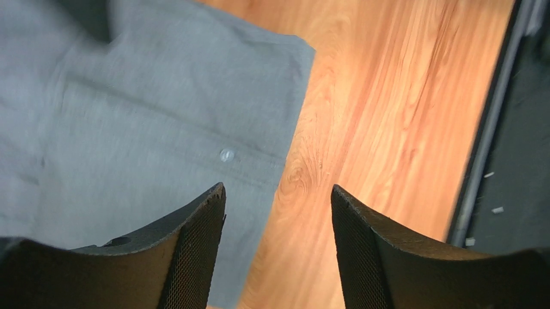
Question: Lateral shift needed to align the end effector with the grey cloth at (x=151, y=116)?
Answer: 121 mm to the left

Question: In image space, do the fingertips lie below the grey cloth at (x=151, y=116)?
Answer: yes

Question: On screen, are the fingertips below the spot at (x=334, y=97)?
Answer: yes

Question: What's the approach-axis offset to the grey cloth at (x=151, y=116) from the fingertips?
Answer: 117 mm

